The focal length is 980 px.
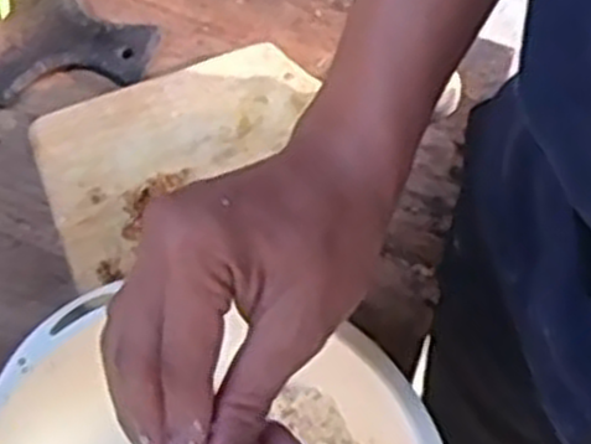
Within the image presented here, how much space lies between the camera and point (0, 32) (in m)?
0.68

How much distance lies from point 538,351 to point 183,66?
1.035ft

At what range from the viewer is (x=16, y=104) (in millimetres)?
672

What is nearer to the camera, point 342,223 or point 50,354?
point 342,223

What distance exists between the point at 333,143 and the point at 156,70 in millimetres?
330

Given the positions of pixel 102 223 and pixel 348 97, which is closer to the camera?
pixel 348 97

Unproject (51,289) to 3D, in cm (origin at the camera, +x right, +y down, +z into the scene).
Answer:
(-15.5, 4.2, 62.1)

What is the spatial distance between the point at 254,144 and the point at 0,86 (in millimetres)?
185

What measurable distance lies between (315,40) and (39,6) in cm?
20.1

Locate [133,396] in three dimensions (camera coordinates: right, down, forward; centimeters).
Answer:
(-6.0, 6.4, 36.7)

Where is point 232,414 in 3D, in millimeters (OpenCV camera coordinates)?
(-23, 69, 362)

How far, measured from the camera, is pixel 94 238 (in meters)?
0.62

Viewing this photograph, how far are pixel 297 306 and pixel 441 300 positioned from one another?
0.28 m

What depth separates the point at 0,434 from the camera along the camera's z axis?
50.1 cm

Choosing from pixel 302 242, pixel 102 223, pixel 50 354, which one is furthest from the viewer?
pixel 102 223

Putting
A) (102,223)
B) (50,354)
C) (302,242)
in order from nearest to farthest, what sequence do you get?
1. (302,242)
2. (50,354)
3. (102,223)

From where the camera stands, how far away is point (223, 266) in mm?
347

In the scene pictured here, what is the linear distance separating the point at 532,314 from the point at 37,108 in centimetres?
36.4

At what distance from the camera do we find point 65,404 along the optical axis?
0.54 metres

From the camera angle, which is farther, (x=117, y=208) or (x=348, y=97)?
(x=117, y=208)

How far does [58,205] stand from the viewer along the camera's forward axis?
63.1cm

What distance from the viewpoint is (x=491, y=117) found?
55.9cm

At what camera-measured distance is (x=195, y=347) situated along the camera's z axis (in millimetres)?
351
